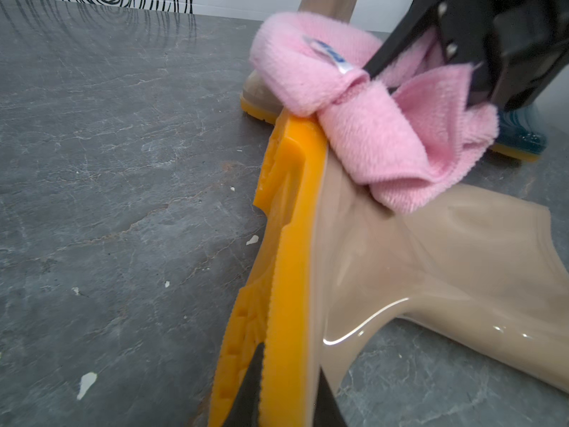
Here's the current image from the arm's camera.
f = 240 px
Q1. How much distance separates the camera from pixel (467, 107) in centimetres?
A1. about 13cm

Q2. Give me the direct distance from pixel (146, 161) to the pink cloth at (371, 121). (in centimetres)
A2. about 19cm

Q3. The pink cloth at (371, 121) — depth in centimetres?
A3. about 13cm

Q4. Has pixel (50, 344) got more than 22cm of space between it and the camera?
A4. no

